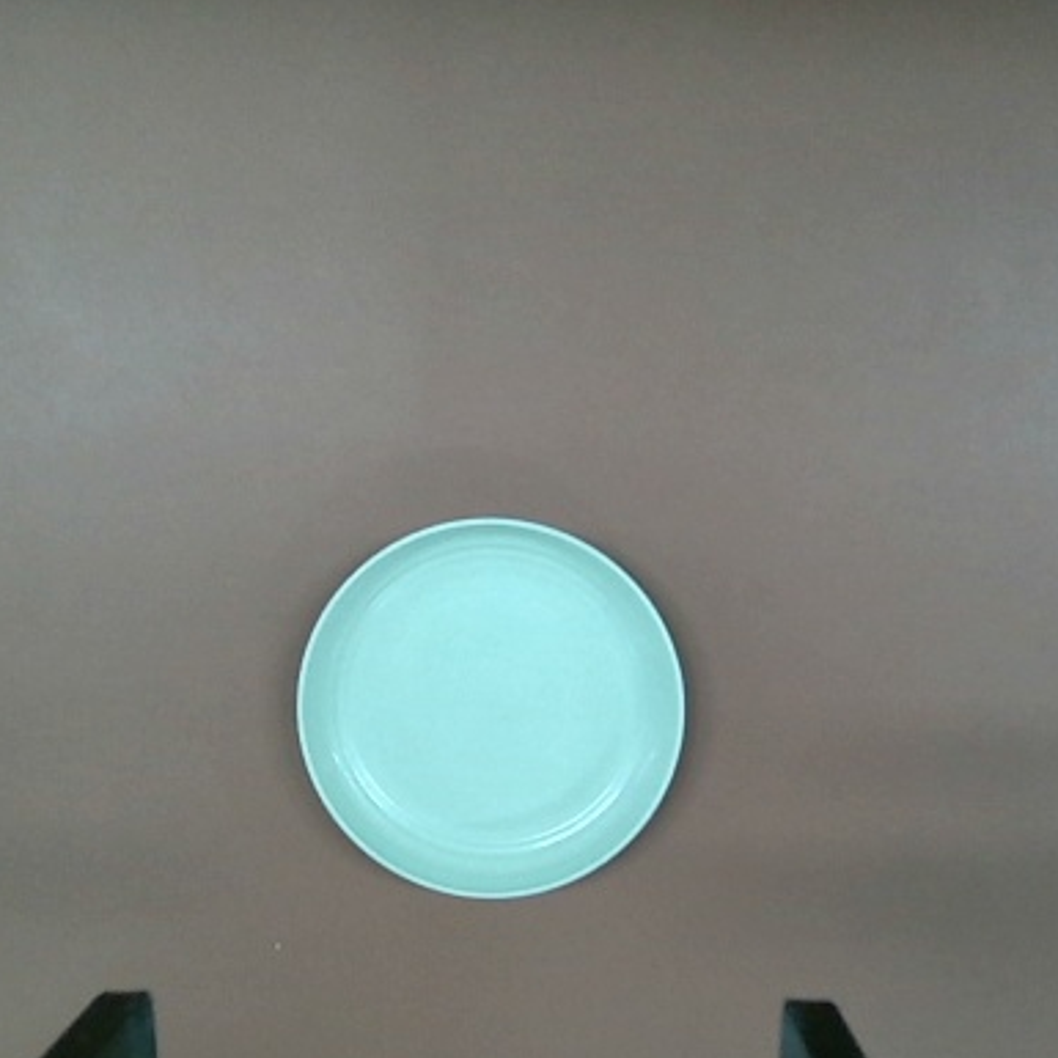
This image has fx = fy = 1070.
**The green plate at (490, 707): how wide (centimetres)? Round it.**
20 cm

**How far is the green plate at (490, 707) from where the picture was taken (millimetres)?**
568 mm

